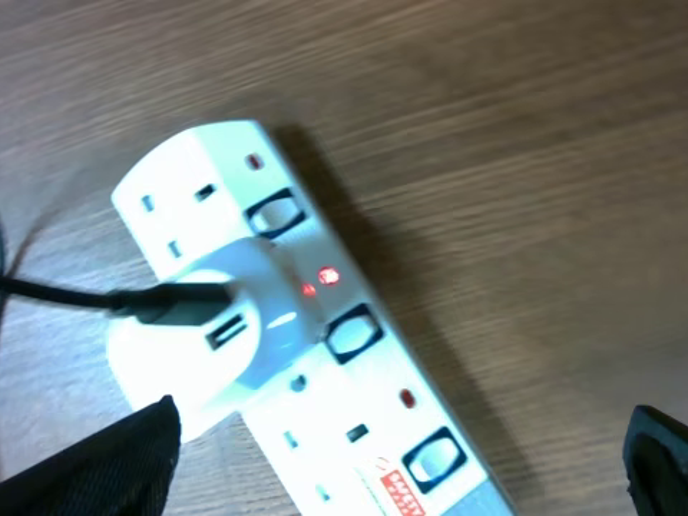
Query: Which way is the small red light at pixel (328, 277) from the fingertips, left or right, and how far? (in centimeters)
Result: 2.8 cm to the left.
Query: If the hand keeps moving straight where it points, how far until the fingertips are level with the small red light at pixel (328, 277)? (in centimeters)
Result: ~8.4 cm.
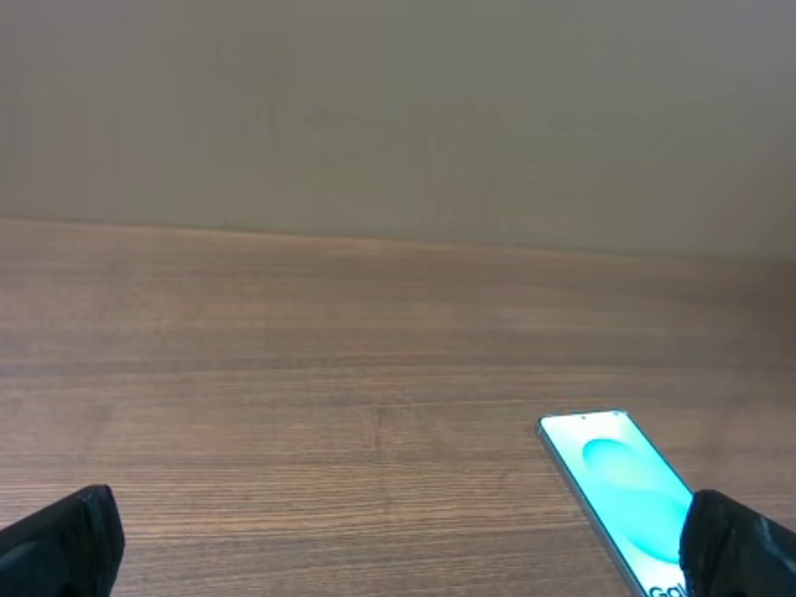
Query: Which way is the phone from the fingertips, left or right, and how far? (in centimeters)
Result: 13.1 cm to the right.
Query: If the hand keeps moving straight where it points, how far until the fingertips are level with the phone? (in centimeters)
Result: ~18.4 cm.
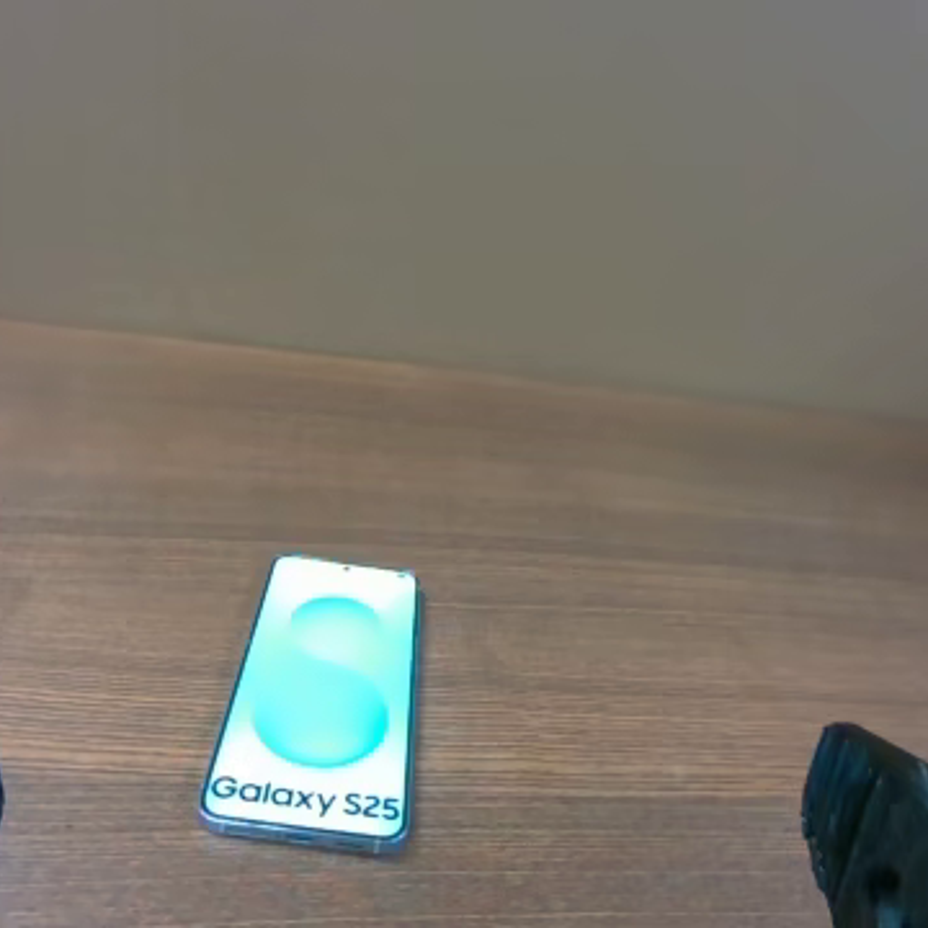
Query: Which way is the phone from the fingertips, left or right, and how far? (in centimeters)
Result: 3.7 cm to the left.
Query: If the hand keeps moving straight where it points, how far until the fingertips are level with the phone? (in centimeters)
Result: ~14.3 cm.
